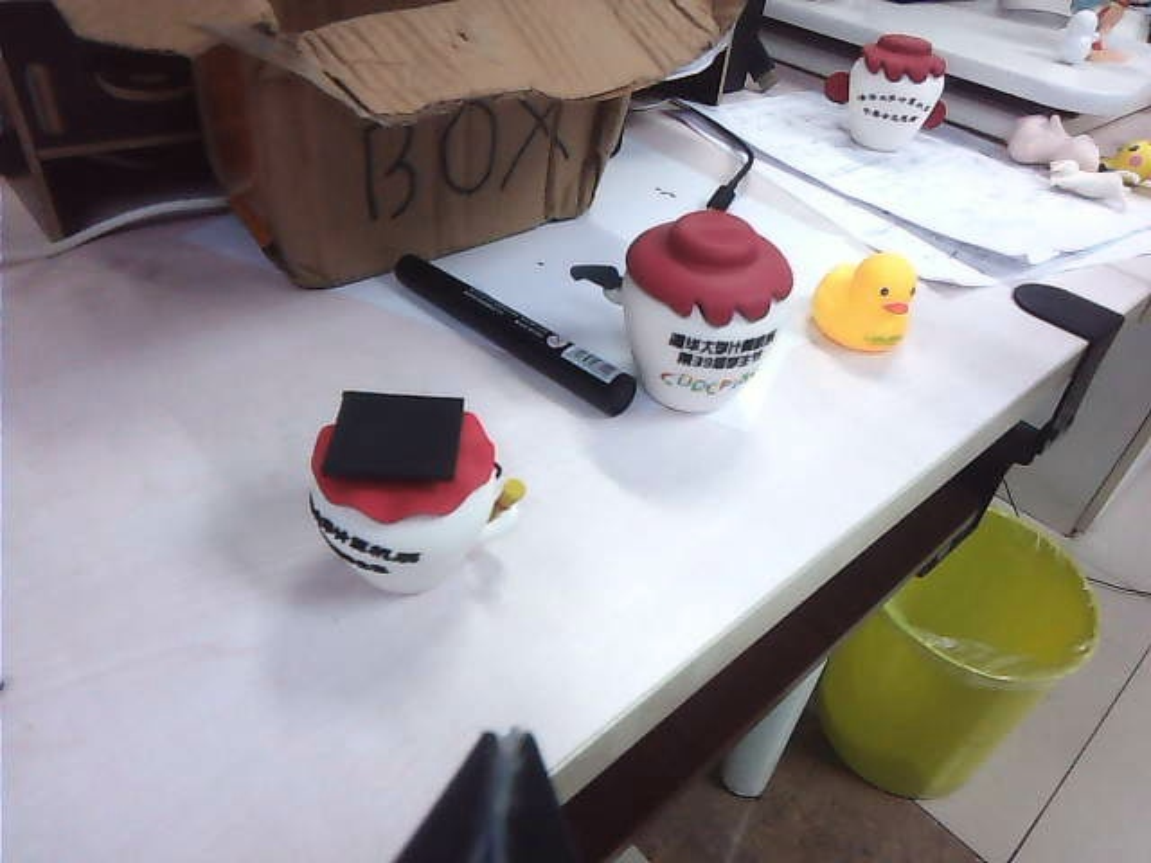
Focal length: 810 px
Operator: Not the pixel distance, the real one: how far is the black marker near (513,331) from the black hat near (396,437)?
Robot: 0.133 m.
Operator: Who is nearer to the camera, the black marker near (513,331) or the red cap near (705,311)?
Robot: The red cap.
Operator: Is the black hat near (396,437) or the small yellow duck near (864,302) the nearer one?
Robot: The black hat.
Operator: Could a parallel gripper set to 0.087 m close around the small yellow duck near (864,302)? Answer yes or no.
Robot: Yes.
